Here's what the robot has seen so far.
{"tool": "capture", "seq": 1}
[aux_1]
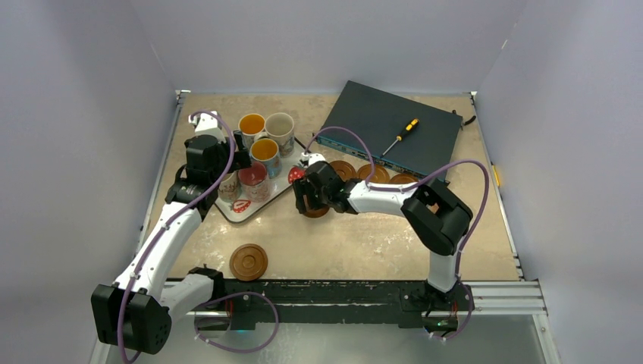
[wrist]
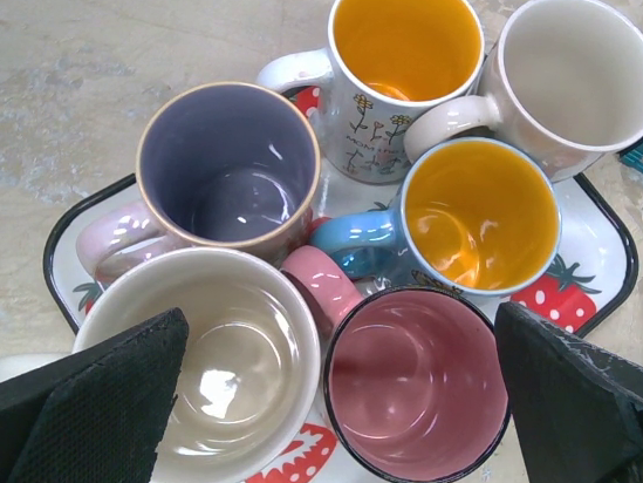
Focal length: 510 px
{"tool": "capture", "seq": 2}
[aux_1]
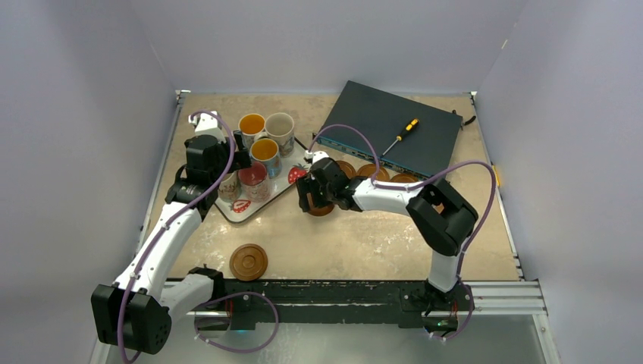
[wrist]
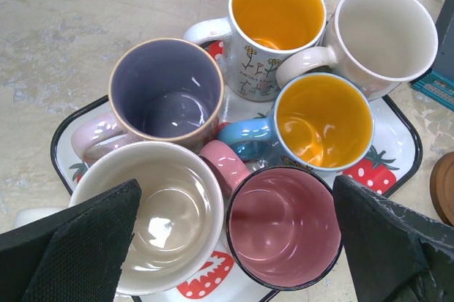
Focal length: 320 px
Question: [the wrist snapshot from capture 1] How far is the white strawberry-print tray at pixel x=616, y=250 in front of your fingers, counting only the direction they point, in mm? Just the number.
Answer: 163

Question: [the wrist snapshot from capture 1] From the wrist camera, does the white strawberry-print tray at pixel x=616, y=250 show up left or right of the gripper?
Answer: right

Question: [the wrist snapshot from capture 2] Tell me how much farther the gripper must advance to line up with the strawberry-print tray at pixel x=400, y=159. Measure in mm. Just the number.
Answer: 147

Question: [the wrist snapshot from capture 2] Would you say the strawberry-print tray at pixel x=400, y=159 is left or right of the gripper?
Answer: right

